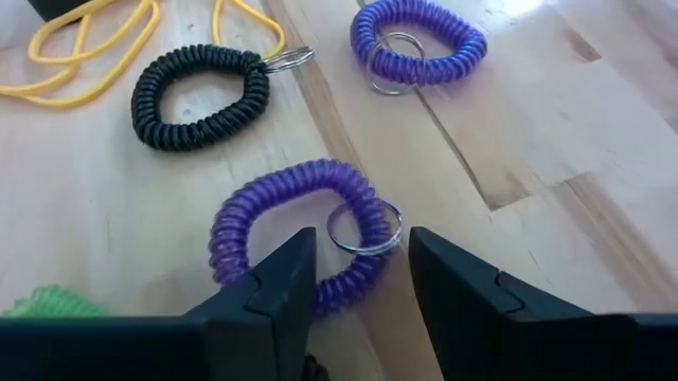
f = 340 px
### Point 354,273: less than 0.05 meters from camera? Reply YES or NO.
NO

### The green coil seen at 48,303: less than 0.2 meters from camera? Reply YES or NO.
YES

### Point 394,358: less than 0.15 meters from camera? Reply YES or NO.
YES

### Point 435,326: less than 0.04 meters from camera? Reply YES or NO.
NO

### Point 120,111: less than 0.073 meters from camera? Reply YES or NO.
NO

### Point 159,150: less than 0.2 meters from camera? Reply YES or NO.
YES

